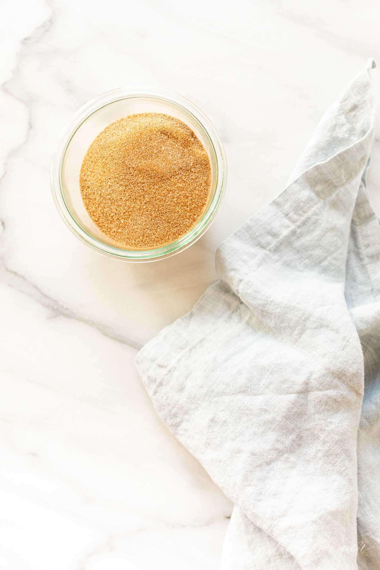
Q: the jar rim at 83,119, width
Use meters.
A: 0.111 m.
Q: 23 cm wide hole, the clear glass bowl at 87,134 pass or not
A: Yes.
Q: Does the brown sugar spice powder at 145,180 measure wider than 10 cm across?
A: No.
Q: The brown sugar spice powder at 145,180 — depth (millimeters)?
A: 438 mm.
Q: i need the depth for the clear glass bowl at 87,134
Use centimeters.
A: 46.6 cm.
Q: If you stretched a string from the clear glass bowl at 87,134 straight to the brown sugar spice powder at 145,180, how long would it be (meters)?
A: 0.059 m.
